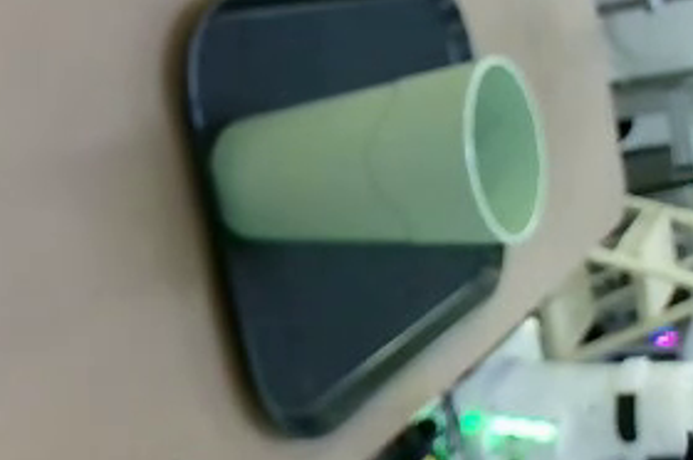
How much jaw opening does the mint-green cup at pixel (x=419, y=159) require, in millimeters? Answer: About 73 millimeters.
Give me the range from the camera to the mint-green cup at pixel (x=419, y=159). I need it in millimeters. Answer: Its depth is about 395 millimeters.
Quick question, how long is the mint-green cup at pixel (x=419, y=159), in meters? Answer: I'd guess 0.171 meters.
